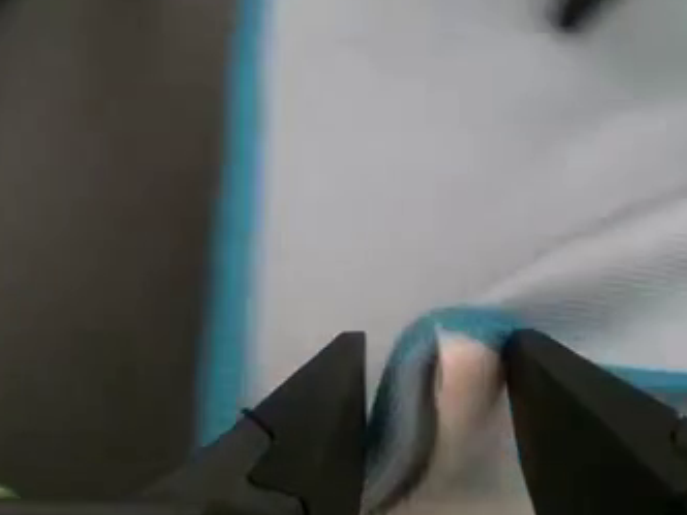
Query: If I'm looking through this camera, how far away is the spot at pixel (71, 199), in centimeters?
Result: 14.9 centimeters
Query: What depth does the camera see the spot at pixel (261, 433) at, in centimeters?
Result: 7.0 centimeters
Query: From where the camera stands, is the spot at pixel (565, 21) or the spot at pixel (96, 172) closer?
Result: the spot at pixel (96, 172)
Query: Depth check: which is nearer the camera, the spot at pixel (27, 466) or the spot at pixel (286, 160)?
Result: the spot at pixel (27, 466)
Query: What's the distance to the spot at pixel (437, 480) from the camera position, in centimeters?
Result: 11.6 centimeters
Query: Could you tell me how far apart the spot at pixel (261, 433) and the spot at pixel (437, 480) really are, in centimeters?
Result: 5.5 centimeters
